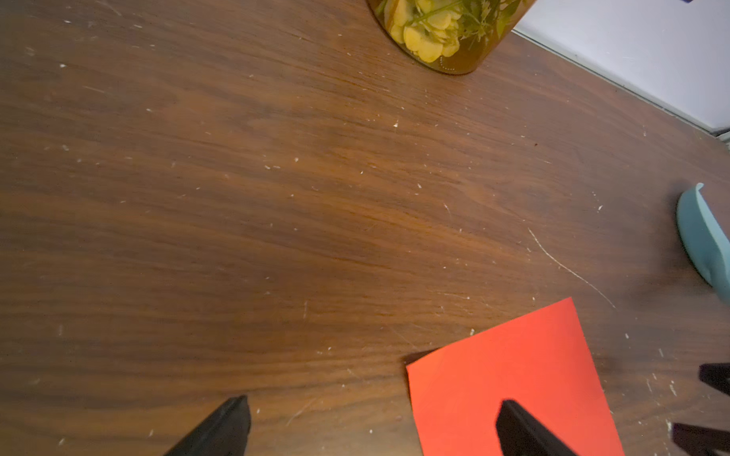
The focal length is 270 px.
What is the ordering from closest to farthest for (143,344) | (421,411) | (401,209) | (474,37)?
(143,344) → (421,411) → (401,209) → (474,37)

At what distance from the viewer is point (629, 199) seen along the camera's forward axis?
1.095 ft

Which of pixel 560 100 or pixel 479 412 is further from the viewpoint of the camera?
pixel 560 100

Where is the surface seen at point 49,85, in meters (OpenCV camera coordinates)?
(-0.170, -0.072, 0.155)

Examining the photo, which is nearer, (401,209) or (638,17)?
(401,209)

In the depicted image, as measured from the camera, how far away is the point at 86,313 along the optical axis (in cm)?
12.8

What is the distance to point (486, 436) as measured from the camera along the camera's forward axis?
17.9 cm

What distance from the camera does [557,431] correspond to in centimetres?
20.1

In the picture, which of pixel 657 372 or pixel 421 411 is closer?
pixel 421 411

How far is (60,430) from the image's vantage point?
11.2cm

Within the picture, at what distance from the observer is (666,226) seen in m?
0.349

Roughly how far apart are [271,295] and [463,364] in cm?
14.4

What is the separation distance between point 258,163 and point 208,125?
36 millimetres

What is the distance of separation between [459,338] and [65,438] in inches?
8.67

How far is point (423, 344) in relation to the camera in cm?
18.3

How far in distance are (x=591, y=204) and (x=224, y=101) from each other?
371mm

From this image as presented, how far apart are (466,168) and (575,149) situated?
17.5cm

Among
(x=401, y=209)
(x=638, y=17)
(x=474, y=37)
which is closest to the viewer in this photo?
(x=401, y=209)

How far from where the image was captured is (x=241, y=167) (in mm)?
177

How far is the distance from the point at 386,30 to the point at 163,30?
17.2cm

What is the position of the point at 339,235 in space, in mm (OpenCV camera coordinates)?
(-18, 6, 186)

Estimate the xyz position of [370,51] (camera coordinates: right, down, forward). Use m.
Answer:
(0.005, -0.142, 0.247)

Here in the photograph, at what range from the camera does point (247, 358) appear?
0.145m
